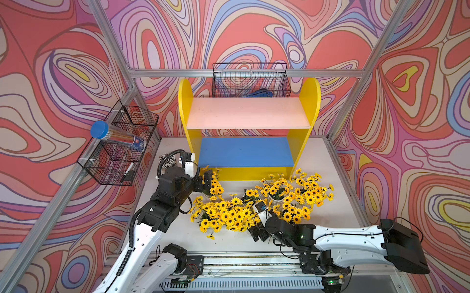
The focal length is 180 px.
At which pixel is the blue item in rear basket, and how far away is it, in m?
(264, 92), 0.878 m
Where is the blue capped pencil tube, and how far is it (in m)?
(99, 129), 0.640 m
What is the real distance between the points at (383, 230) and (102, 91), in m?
1.08
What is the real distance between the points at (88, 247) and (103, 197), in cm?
18.7
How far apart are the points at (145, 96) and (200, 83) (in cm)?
32.8
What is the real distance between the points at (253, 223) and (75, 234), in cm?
62.7
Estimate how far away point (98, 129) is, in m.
0.64
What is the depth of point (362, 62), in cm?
88.7
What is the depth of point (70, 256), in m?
0.60
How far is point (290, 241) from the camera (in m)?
0.59
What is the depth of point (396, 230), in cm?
44.5
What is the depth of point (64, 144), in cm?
58.7
